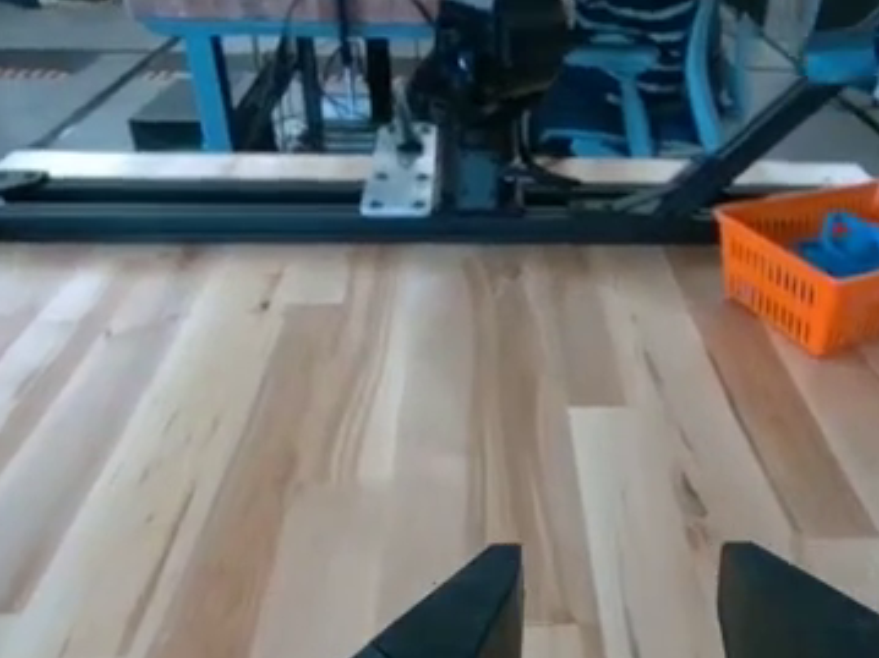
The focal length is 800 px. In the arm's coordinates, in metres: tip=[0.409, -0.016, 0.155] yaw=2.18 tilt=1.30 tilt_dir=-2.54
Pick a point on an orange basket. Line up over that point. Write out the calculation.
Orange basket: at (828, 311)
Spot straight below the gripper: below the picture
Offset right in the picture ≈ 0.144 m
Offset up in the picture ≈ 0.327 m
Picture right, in the arm's axes = (cos(yaw), sin(yaw)) = (cos(2.18), sin(2.18)) = (-0.572, 0.820)
Picture up, in the arm's axes = (-sin(yaw), cos(yaw)) = (-0.820, -0.572)
Move = offset right × picture right + offset up × picture up = 0.144 × (-0.572, 0.820) + 0.327 × (-0.820, -0.572) = (-0.351, -0.069) m
New position = tip + move = (0.409, -0.016) + (-0.351, -0.069) = (0.058, -0.085) m
Distance to move = √((-0.351)² + (-0.069)²) = 0.358 m
Lined up to begin with (within 0.02 m)? 0.358 ≥ 0.02, so no
